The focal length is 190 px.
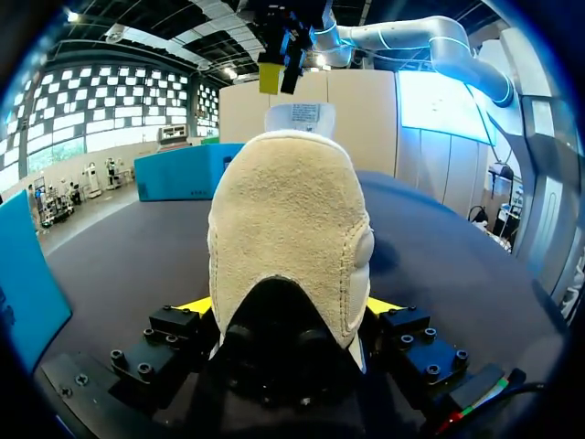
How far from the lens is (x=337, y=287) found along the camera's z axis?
7.7 cm

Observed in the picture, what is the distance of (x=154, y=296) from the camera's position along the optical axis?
14.6 cm

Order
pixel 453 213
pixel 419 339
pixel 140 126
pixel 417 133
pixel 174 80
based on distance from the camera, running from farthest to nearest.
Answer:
pixel 174 80 > pixel 140 126 > pixel 417 133 > pixel 453 213 > pixel 419 339

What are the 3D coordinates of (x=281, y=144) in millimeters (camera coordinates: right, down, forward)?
(-4, -33, 77)

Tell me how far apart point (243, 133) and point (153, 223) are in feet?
8.106

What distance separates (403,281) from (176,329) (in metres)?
0.199

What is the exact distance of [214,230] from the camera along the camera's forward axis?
0.083 m

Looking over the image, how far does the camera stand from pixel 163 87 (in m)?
3.971

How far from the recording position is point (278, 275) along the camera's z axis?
0.077m

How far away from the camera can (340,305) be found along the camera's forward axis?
0.252ft

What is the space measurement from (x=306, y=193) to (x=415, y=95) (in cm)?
222.6

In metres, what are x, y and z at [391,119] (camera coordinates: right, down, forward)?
(1.127, -1.170, 1.716)

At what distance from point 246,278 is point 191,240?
22.2 cm

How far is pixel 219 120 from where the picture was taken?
2409mm

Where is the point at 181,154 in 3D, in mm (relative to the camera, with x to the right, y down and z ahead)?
(-278, -178, 413)

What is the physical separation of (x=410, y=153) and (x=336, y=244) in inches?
91.59

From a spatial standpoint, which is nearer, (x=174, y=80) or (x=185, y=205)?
(x=185, y=205)

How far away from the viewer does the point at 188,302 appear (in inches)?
5.82

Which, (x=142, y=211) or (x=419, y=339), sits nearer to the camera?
(x=419, y=339)

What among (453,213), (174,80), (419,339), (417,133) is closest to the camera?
(419,339)

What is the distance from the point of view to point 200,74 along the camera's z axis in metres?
4.446

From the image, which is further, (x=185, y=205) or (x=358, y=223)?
(x=185, y=205)

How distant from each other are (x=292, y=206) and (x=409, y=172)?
92.41 inches
